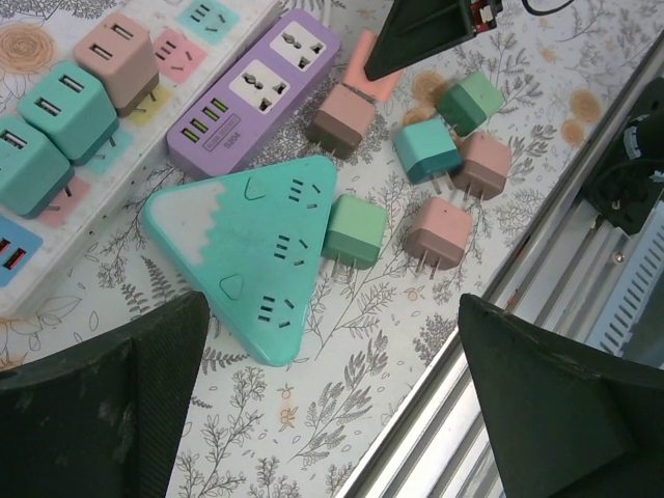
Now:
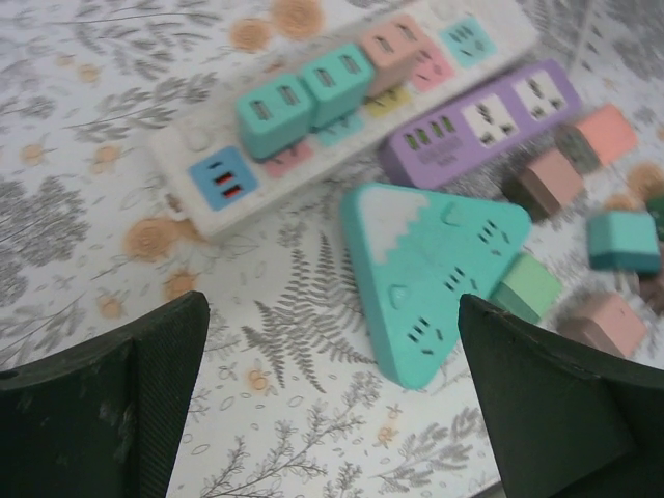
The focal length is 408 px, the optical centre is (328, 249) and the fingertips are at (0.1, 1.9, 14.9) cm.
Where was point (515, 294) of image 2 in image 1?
[346, 236]
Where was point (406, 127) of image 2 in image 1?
[177, 123]
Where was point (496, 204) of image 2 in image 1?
[295, 162]
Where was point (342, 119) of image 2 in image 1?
[109, 139]
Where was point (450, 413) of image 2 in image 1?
[339, 367]
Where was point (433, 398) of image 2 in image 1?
[317, 362]
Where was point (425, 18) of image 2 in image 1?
[158, 9]
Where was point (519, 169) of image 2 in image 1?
[312, 120]
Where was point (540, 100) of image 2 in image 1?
[300, 50]
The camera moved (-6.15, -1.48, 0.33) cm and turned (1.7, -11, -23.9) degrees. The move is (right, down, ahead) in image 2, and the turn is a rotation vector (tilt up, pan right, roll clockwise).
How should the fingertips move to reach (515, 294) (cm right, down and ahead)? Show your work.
Match in image 1: (346, 236)
Lens distortion: small
Without the rotation = (346, 236) rotated by (-1.7, 11, 23.9) degrees = (425, 273)
Disparity in x = 425 - 515 = -90 px
Pixels from centre = 425 - 328 = 97 px
Depth = (focal length × move right - pixels from centre × move ahead) / disparity = (408 × (-6.15) - 97 × 0.33) / (-90) = (-2509.2 - 32.01) / (-90) = -2541.21 / (-90) = 28.2 cm
Right of the camera = (x - centre x) × depth / focal length = (515 - 328) × 28.2 / 408 = 12.9 cm
Down from the camera = (y - centre y) × depth / focal length = (294 - 249) × 28.2 / 408 = 3.1 cm
From the fingertips = (right, down, depth) - fingertips = (12.9, 3.1, 28.2) - (0.1, 1.9, 14.9) = (12.8, 1.2, 13.3) cm
Between the fingers? no
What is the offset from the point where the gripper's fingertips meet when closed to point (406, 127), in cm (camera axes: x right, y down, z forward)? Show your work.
Match in image 1: (177, 123)
Lens distortion: small
Without the rotation = (177, 123) rotated by (-1.7, 11, 23.9) degrees = (317, 108)
Disparity in x = 317 - 406 = -89 px
Pixels from centre = 317 - 328 = -11 px
Depth = (focal length × move right - pixels from centre × move ahead) / disparity = (408 × (-6.15) - (-11) × 0.33) / (-89) = (-2509.2 - (-3.63)) / (-89) = -2505.57 / (-89) = 28.2 cm
Right of the camera = (x - centre x) × depth / focal length = (406 - 328) × 28.2 / 408 = 5.4 cm
Down from the camera = (y - centre y) × depth / focal length = (127 - 249) × 28.2 / 408 = -8.4 cm
From the fingertips = (right, down, depth) - fingertips = (5.4, -8.4, 28.2) - (0.1, 1.9, 14.9) = (5.3, -10.3, 13.3) cm
Between the fingers? no
